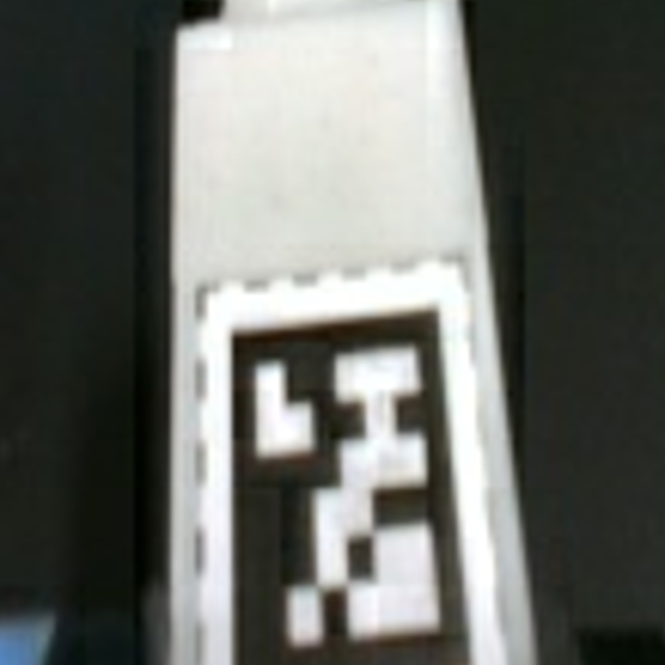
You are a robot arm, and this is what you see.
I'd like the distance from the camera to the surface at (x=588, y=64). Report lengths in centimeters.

Around 13.9 cm.

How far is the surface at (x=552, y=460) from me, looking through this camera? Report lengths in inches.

I'd estimate 4.8 in.

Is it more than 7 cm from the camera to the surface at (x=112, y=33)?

Yes.

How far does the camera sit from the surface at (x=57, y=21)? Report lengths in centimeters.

It's 14.6 cm away.

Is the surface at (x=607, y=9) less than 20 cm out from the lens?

Yes.

